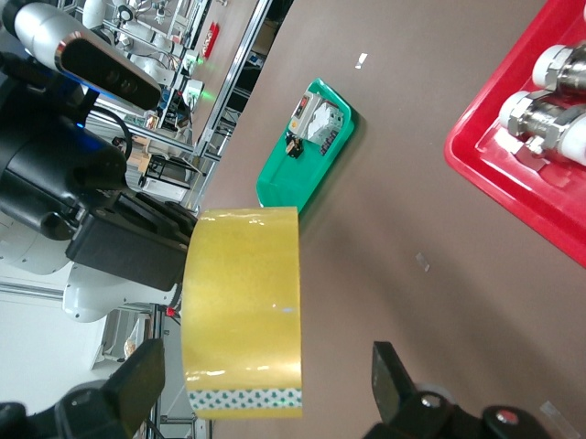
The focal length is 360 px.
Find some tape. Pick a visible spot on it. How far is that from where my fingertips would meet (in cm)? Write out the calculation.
Where the fingertips would meet: at (272, 349), depth ≈ 16.4 cm
Tape: at (243, 310), depth ≈ 14.7 cm
Ahead = object depth − fingertip depth = 14.7 − 16.4 = -1.7 cm
Right of the fingertips ≈ -1.1 cm
Down from the fingertips ≈ -2.3 cm
Distance = √(ahead² + right² + down²) = √((-1.7)² + (-1.1)² + (-2.3)²) = 3.1 cm
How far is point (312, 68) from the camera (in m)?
0.952
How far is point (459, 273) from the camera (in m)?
0.414
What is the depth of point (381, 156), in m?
0.599
